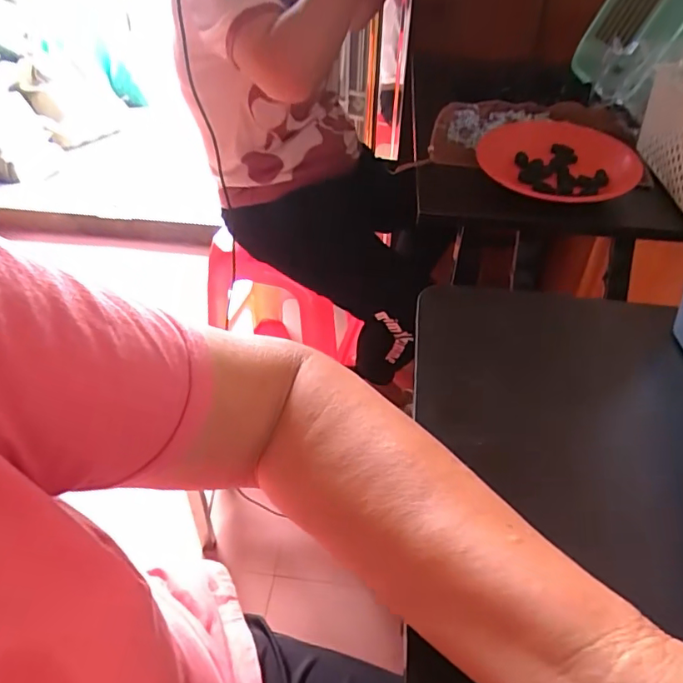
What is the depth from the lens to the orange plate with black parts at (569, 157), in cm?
68.5
